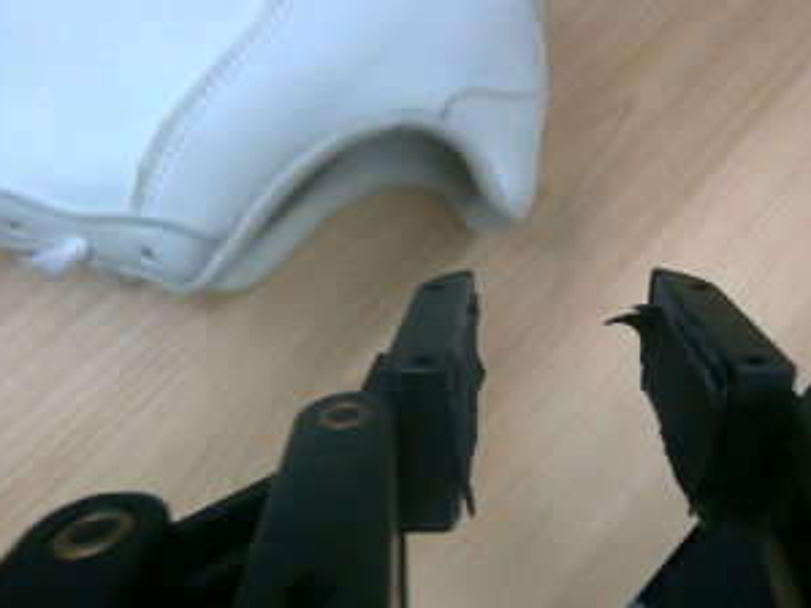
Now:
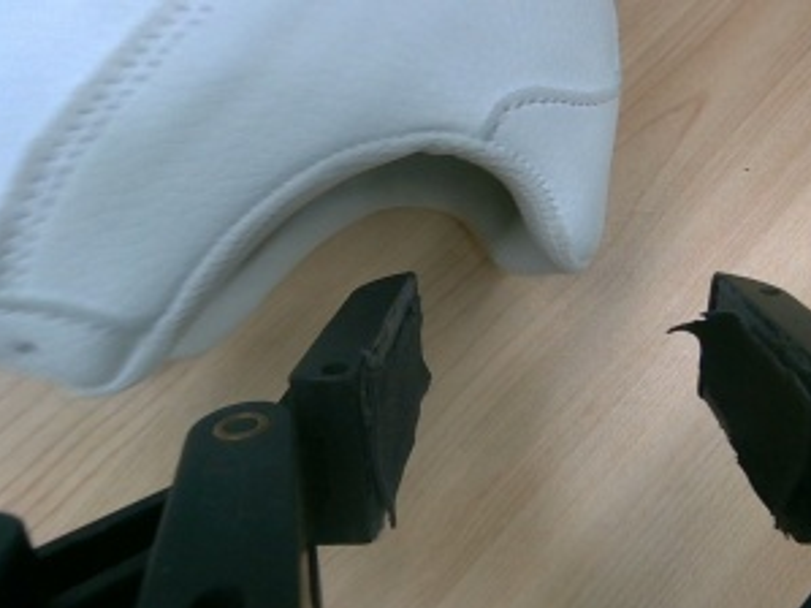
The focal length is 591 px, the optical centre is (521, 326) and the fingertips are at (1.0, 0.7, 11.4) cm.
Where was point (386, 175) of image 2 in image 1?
[380, 155]
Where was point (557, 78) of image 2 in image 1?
[492, 80]
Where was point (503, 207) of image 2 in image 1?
[464, 177]
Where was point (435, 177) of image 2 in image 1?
[415, 157]
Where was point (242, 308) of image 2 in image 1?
[276, 260]
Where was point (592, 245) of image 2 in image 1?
[526, 199]
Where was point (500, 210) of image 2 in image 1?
[463, 180]
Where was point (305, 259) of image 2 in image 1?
[323, 226]
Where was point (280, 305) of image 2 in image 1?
[304, 261]
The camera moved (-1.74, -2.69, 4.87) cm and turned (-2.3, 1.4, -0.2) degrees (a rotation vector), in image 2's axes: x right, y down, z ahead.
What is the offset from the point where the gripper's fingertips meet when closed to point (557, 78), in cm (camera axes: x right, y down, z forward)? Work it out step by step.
Same point in image 1: (492, 80)
Lens distortion: small
Without the rotation = (492, 80) rotated by (2.3, -1.4, 0.2) degrees = (478, 51)
Parallax in x = 478 - 557 = -79 px
Pixels from centre = 478 - 521 = -43 px
Depth = (focal length · move right - pixels from centre · move ahead) / parallax = (591 · (-1.74) - (-43) · 4.87) / (-79) = (-1028.34 - (-209.41)) / (-79) = -818.93 / (-79) = 10.4 cm
Right of the camera = (x - centre x) · depth / focal length = (557 - 521) · 10.4 / 591 = 0.6 cm
Down from the camera = (y - centre y) · depth / focal length = (78 - 326) · 10.4 / 591 = -4.4 cm
Offset = (right, down, depth) - fingertips = (0.6, -4.4, 10.4) - (1.0, 0.7, 11.4) = (-0.4, -5.1, -1.0) cm
Between the fingers? no
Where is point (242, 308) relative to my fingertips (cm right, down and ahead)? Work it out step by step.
Same point in image 1: (276, 260)
Lens distortion: small
Without the rotation = (276, 260) rotated by (2.3, -1.4, 0.2) degrees = (258, 234)
Parallax in y = 234 - 308 = -74 px
Pixels from centre = 234 - 326 = -92 px
Depth = (focal length · move down - pixels from centre · move ahead) / parallax = (591 · (-2.69) - (-92) · 4.87) / (-74) = (-1589.79 - (-448.04)) / (-74) = -1141.75 / (-74) = 15.4 cm
Right of the camera = (x - centre x) · depth / focal length = (242 - 521) · 15.4 / 591 = -7.3 cm
Down from the camera = (y - centre y) · depth / focal length = (308 - 326) · 15.4 / 591 = -0.5 cm
Offset = (right, down, depth) - fingertips = (-7.3, -0.5, 15.4) - (1.0, 0.7, 11.4) = (-8.3, -1.2, 4.0) cm
Between the fingers? no
